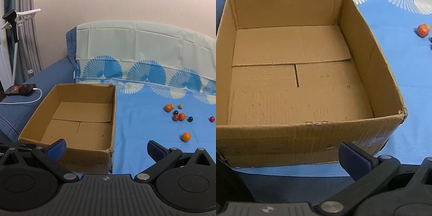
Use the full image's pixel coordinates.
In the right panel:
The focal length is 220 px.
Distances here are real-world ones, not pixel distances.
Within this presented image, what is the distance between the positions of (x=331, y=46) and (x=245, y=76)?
0.696 feet

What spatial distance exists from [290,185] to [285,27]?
37.9cm

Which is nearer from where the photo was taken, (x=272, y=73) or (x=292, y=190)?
(x=292, y=190)

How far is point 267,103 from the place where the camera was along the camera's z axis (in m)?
0.397

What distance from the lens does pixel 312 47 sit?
0.492m

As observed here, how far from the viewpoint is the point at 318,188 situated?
0.370m

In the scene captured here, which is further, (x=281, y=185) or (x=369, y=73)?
(x=369, y=73)

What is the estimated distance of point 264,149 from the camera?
30.3cm

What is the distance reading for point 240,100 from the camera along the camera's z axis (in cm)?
38.8

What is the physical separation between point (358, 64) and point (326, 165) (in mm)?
220

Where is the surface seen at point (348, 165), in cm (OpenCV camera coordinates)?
(1.6, 3.5, 12.9)

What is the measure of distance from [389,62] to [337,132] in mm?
320

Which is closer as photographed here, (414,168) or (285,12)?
(414,168)

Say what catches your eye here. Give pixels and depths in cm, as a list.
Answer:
- cardboard box (299, 82): 43.5 cm

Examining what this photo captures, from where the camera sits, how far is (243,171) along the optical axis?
13.83 inches

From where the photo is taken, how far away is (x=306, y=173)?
0.369 m

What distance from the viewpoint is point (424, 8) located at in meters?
0.712

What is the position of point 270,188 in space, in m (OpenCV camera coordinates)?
(-0.089, 0.145, 0.359)
